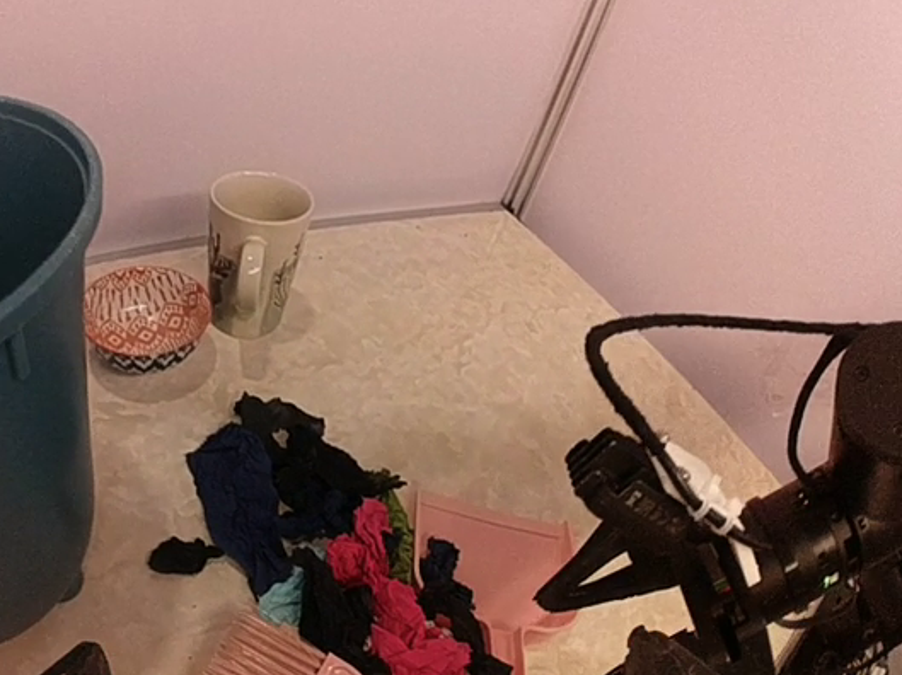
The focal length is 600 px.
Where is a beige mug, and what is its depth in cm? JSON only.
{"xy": [256, 278], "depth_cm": 47.4}
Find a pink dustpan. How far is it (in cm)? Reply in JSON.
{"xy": [510, 554], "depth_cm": 47.2}
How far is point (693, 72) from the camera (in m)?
0.648
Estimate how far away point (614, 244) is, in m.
0.842
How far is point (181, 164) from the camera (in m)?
0.605
